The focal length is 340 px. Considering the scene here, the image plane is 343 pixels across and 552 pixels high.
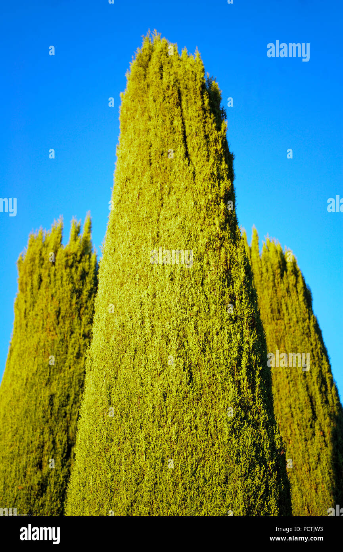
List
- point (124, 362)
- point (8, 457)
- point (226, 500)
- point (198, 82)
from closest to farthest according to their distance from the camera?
1. point (226, 500)
2. point (124, 362)
3. point (198, 82)
4. point (8, 457)

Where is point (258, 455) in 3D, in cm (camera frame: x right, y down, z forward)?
(109, 223, 417)

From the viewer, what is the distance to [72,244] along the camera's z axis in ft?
28.9

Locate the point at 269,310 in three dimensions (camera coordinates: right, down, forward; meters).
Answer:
(2.80, 0.99, 9.54)

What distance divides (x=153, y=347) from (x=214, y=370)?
0.88 m

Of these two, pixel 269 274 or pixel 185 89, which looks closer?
pixel 185 89

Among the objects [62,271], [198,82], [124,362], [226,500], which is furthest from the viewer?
[62,271]

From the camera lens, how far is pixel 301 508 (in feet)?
25.4

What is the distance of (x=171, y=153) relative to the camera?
5480 millimetres

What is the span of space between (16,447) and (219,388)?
206 inches

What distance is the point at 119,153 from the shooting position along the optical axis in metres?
6.00

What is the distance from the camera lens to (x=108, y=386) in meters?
4.62

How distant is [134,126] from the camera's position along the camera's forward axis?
596 centimetres

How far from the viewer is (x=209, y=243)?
499cm

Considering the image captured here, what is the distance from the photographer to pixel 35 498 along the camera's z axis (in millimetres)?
6789

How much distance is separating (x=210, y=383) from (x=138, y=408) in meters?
1.00

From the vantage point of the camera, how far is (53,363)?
7.62m

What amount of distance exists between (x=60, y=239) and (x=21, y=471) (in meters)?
5.38

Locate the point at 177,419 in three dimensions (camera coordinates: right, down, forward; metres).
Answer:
(0.08, 1.81, 4.23)

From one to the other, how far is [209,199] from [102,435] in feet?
12.1

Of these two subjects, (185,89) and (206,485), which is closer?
(206,485)

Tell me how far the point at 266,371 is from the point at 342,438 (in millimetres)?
5504

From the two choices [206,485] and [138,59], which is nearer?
[206,485]
